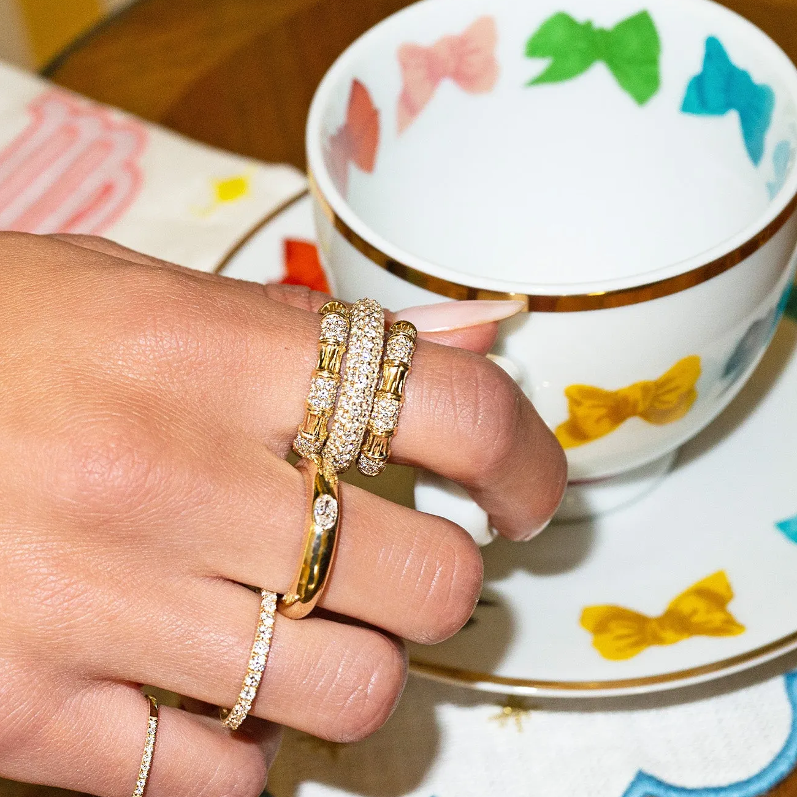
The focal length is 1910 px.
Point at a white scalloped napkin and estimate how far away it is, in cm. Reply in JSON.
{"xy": [549, 761], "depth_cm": 29.4}
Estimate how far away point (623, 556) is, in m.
0.32
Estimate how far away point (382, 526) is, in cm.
26.3
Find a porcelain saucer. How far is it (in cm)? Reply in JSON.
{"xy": [733, 490], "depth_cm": 32.4}
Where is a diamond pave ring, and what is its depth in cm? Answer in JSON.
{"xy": [357, 387], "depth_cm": 26.0}
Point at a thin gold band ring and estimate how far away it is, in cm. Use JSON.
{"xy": [315, 542], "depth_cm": 25.7}
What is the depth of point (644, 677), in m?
0.29
